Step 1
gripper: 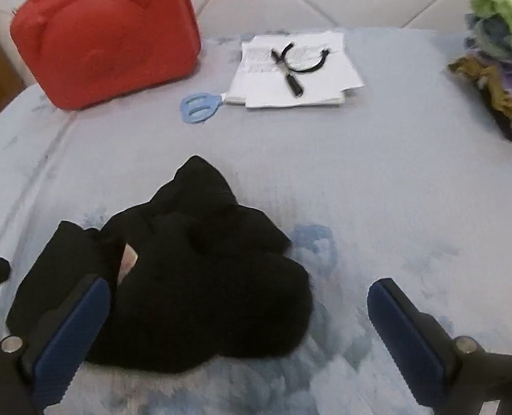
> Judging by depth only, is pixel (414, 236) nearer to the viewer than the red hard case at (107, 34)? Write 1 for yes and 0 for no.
1
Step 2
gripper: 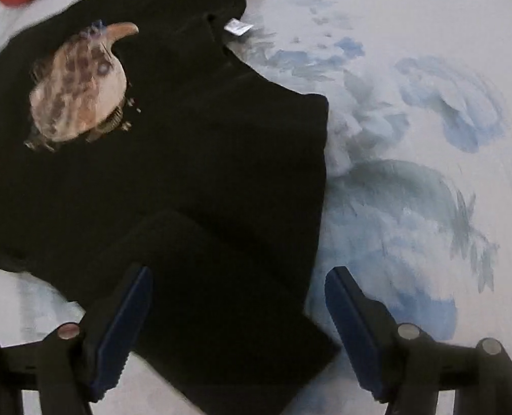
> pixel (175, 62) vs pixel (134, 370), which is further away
pixel (175, 62)
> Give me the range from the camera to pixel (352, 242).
16.3 centimetres
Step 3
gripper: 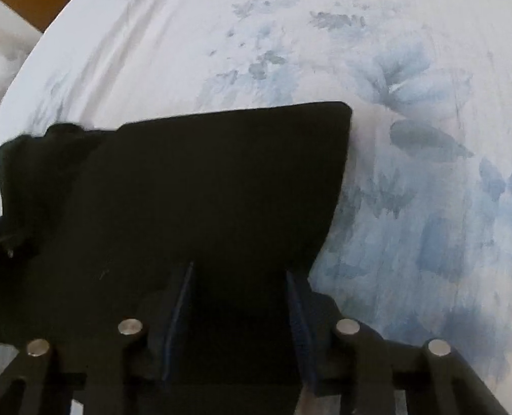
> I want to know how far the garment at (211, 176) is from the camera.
15.2 centimetres
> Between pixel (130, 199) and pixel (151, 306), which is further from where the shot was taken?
pixel (130, 199)
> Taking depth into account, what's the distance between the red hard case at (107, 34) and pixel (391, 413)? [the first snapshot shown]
57.5 centimetres
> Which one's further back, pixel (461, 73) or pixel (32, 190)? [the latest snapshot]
pixel (32, 190)
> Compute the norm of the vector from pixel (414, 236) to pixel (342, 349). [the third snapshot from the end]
14.0 centimetres
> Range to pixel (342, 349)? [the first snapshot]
25.5 centimetres
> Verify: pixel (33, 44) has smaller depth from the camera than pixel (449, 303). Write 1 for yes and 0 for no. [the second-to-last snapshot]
0
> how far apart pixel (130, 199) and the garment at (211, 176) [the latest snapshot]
5.5 centimetres
